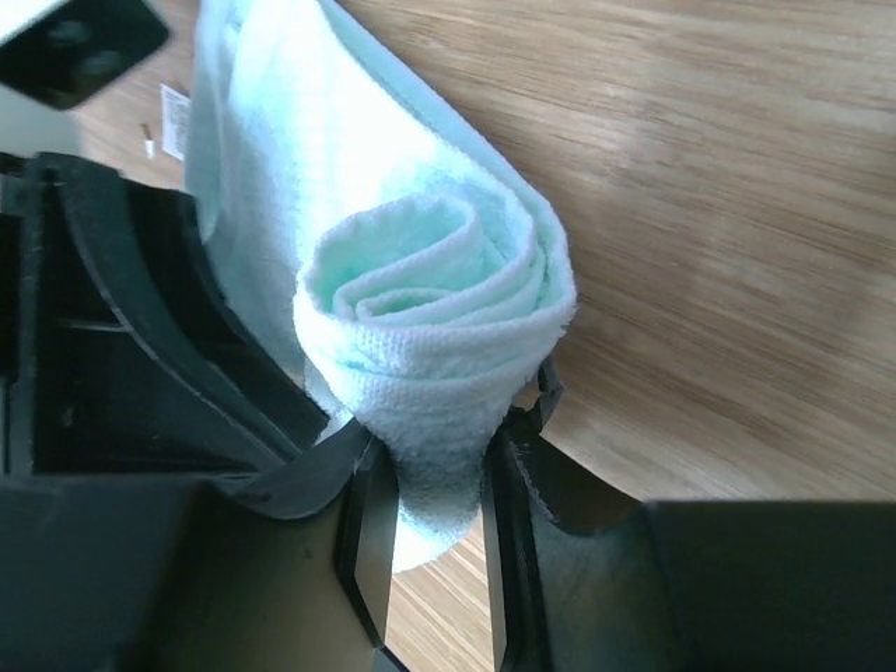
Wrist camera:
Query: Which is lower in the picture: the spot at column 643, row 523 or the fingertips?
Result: the spot at column 643, row 523
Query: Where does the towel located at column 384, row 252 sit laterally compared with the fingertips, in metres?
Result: left by 0.011 m
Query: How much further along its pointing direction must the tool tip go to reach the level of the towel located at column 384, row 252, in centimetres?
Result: around 0.8 cm
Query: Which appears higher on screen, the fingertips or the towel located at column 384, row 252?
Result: the towel located at column 384, row 252
